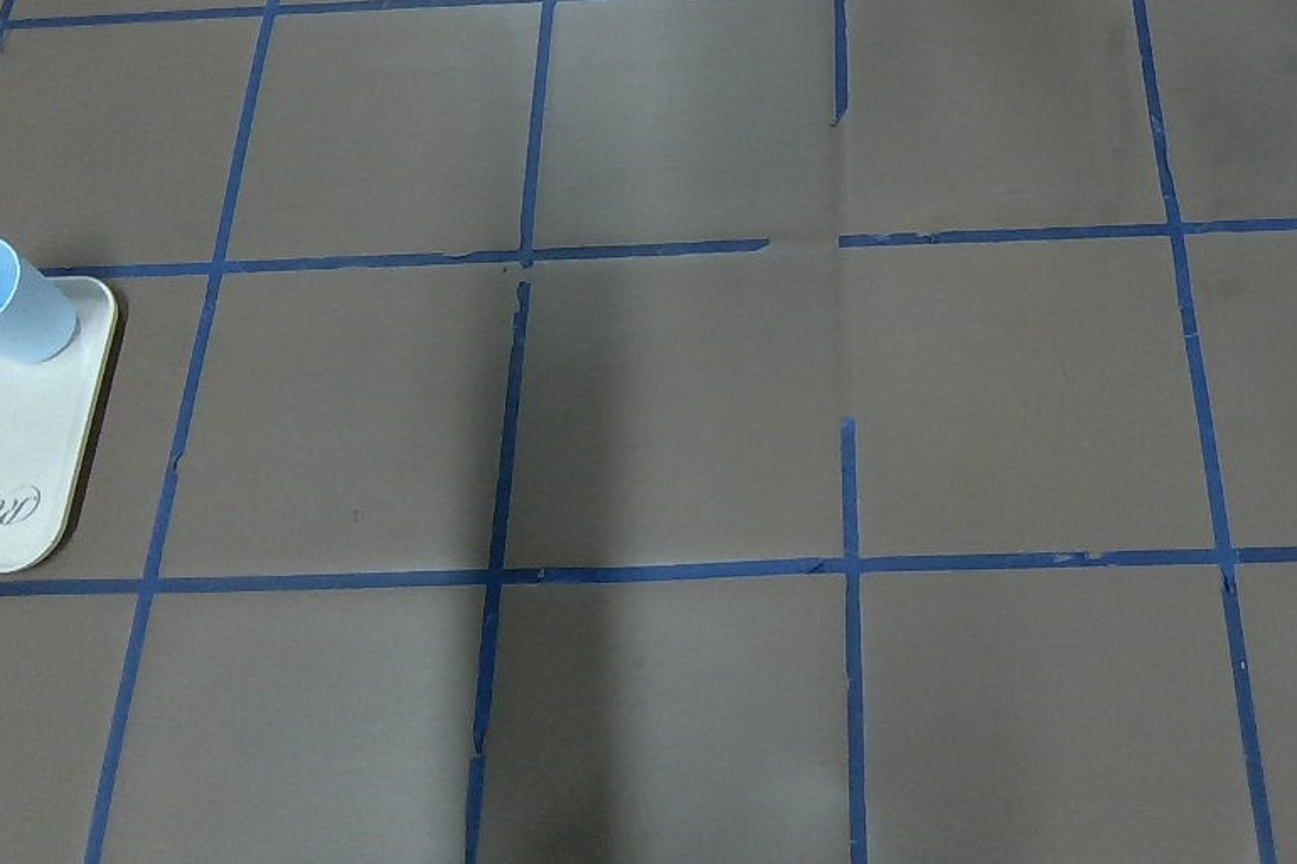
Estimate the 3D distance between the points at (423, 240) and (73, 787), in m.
0.421
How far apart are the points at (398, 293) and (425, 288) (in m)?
0.020
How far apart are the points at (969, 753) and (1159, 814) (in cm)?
11.8
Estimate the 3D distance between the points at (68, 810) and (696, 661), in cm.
40.6
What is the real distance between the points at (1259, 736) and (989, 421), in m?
0.256
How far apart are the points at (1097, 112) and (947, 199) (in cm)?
14.0
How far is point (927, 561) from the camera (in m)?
0.782
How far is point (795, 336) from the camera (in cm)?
85.6
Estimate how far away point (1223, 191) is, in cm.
88.1
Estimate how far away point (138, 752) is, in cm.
76.3
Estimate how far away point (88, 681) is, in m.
0.781
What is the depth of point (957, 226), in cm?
88.1
